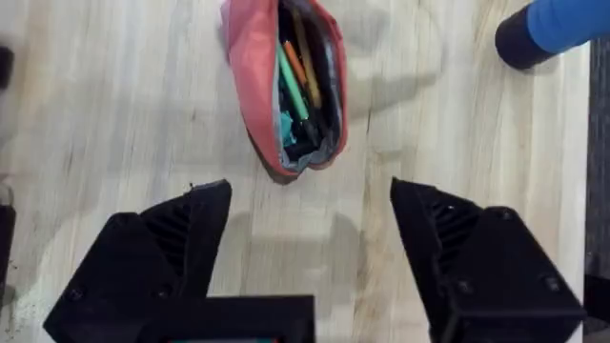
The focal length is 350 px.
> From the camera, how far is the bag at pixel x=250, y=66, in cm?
About 34.0 cm from the camera.
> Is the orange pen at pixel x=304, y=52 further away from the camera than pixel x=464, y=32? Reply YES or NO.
NO.
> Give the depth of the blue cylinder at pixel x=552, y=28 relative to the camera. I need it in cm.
Looks like 39.3 cm.
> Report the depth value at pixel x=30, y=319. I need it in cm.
Looks like 36.7 cm.
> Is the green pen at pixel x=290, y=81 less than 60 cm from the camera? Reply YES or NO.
YES.
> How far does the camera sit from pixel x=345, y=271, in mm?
Pixel x=345, y=271 sits about 420 mm away.
